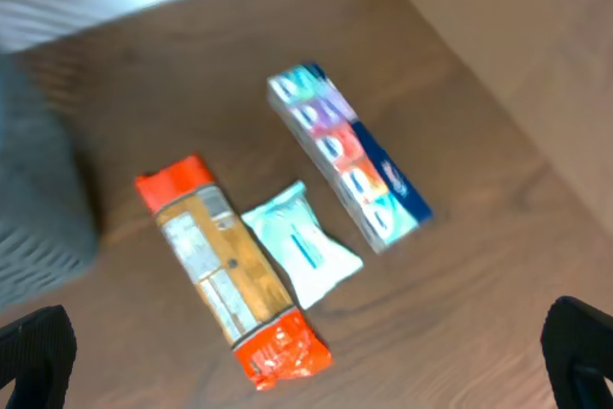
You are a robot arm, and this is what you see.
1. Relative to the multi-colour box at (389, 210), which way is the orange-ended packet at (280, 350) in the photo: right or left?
left
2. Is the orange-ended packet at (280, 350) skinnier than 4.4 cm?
No.
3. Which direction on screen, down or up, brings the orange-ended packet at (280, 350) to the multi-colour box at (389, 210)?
up
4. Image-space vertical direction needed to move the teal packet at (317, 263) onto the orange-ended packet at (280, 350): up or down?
down
